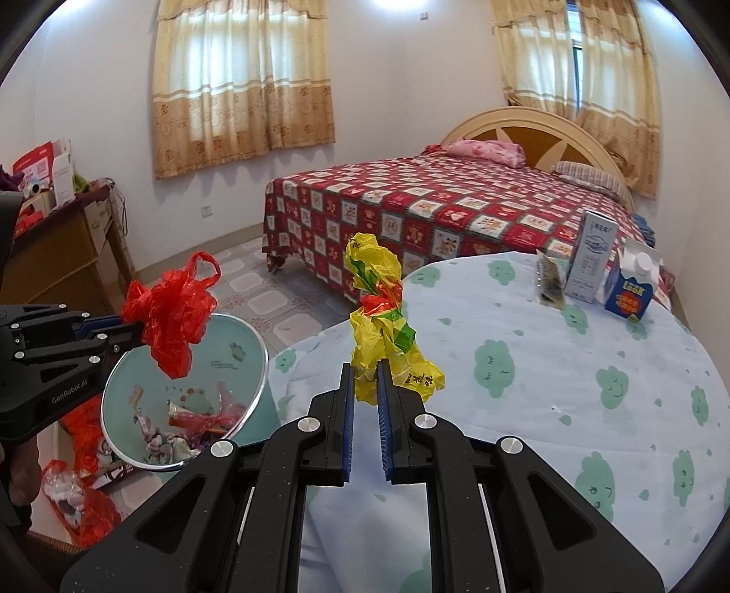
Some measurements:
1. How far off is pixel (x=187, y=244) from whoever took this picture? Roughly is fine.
1.8 meters
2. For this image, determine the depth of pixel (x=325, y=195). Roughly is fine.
1.0 meters
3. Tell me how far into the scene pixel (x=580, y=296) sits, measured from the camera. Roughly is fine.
0.3 meters
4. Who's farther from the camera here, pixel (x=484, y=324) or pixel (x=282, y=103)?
Pixel (x=282, y=103)
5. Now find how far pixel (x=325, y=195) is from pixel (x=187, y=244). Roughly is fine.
1.5 meters
